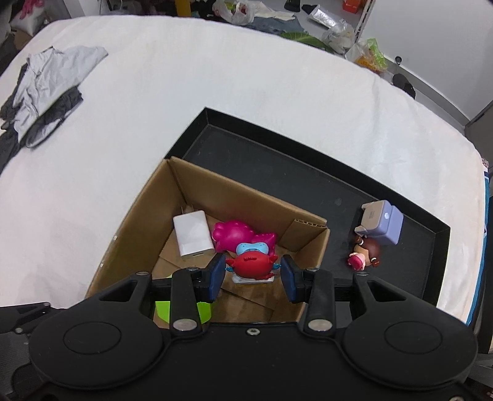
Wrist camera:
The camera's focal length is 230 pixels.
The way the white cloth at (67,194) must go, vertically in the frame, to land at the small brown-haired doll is down.
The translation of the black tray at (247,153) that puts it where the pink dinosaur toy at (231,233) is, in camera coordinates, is 1 centimetre to the left, 10 centimetres down and 8 centimetres back.
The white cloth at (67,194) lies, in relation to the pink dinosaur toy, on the left side of it in the image.
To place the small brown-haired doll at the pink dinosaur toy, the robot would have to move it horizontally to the left in the image.
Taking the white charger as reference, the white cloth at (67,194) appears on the left side in the photo.
